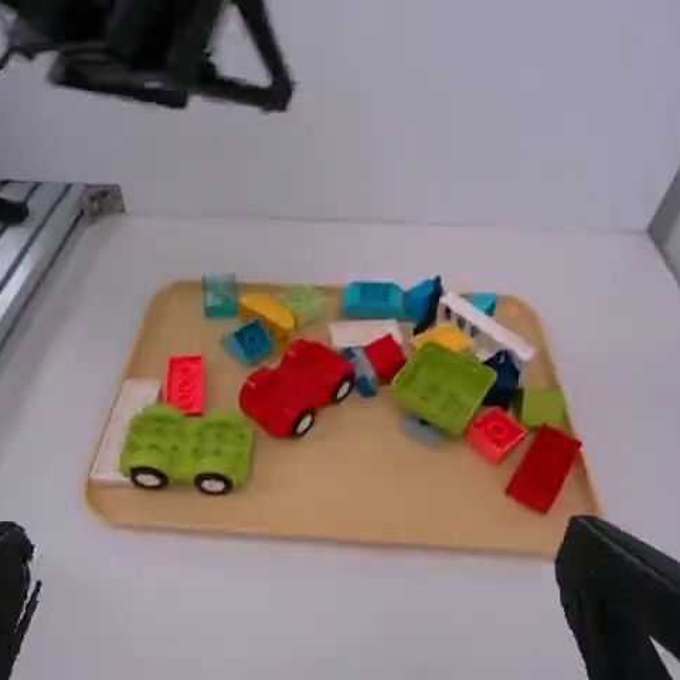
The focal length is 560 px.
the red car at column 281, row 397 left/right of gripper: left
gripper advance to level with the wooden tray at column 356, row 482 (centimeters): 26.8
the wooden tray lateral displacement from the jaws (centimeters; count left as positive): -4.6
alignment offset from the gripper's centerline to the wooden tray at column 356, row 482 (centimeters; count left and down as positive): -4.6, +20.7
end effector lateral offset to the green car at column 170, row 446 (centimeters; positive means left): +9.4
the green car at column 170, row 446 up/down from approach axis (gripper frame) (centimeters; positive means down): +17.8
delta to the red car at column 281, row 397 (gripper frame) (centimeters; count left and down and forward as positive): +1.2, +15.9, +31.4
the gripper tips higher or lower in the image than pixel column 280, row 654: higher
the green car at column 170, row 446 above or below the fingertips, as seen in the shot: above
